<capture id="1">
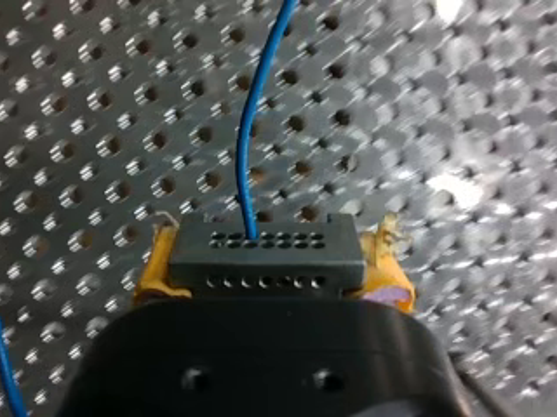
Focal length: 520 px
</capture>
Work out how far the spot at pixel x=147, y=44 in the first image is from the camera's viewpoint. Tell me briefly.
I'd say 21.8 cm.
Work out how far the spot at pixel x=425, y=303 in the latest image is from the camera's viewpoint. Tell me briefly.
Estimated at 23.1 cm.
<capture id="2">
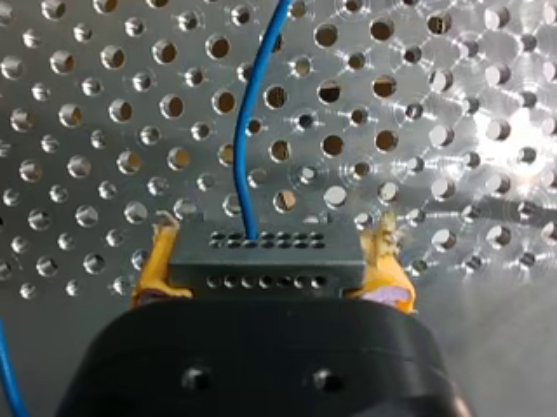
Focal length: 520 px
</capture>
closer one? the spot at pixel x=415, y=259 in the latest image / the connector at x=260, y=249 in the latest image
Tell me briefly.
the connector at x=260, y=249 in the latest image
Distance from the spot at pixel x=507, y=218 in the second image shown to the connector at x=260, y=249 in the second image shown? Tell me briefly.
I get 12.3 cm.
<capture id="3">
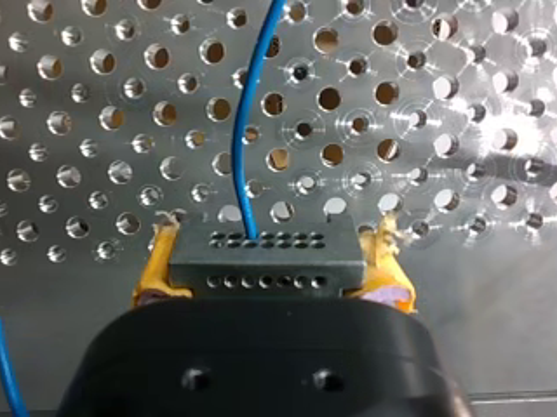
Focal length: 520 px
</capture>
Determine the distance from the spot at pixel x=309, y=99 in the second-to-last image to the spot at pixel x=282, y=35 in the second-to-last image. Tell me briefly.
About 2.5 cm.
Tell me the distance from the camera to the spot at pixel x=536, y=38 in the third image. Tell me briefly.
It's about 18.0 cm away.
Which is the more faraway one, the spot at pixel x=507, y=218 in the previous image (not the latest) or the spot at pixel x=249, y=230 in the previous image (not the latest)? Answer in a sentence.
The spot at pixel x=507, y=218 in the previous image (not the latest), it's more distant.
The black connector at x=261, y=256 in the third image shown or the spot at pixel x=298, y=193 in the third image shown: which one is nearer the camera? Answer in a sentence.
The black connector at x=261, y=256 in the third image shown is the nearer one.
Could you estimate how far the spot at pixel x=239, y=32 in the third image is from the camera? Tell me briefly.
18.4 cm, roughly.
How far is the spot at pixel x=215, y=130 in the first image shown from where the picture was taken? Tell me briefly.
Approximately 22.2 cm.
